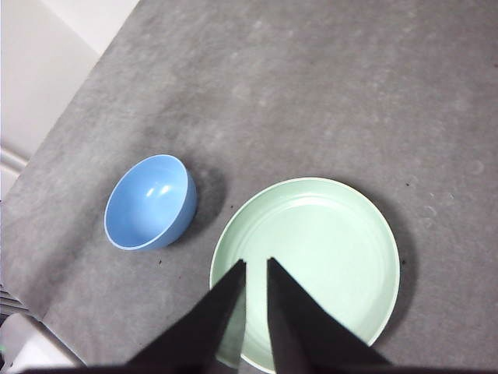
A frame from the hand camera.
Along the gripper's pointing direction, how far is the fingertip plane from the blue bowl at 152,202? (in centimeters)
36.3

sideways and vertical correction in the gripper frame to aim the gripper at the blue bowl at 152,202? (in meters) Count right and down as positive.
(-0.149, 0.134)

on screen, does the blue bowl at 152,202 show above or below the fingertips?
above

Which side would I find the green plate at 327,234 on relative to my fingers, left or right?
right

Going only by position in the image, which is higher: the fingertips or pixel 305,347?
the fingertips

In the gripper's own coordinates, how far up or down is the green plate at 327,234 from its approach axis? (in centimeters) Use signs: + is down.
11.5

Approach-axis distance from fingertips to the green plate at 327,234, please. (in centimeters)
23.3

